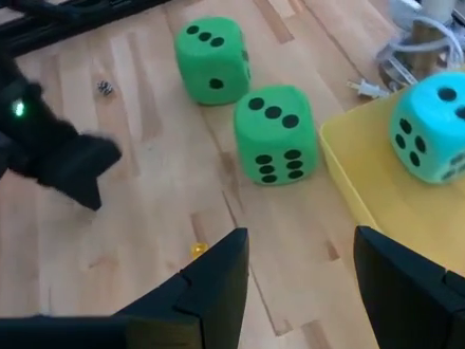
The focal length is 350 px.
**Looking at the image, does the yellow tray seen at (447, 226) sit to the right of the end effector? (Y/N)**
Y.

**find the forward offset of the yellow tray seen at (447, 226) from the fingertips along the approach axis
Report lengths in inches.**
Roughly 8.6 inches.

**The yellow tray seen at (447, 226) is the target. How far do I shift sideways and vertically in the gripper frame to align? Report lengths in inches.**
6.4 inches right; 4.0 inches down.

